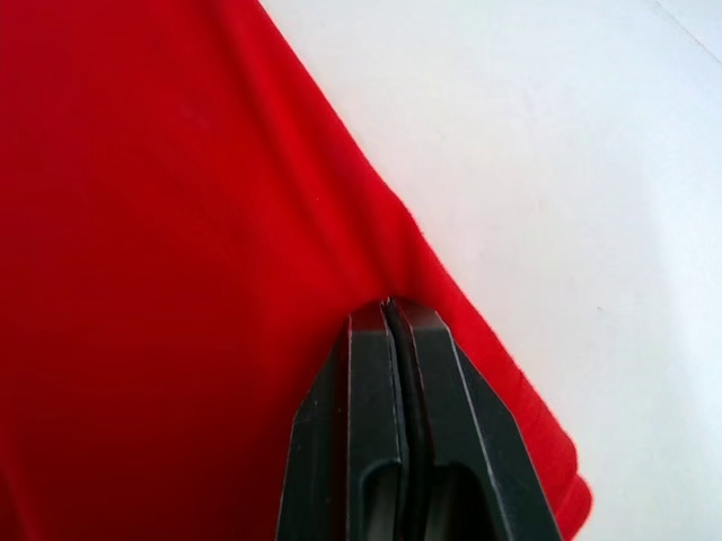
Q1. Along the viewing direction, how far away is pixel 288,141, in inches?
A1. Roughly 4.0 in.

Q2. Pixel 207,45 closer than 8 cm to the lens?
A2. nope

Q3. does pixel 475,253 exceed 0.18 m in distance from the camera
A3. nope

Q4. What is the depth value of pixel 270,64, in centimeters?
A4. That's 10.6 cm.

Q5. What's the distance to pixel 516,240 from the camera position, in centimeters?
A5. Looks like 11.9 cm.

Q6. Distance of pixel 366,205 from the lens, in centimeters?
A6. 10.0 cm or so.

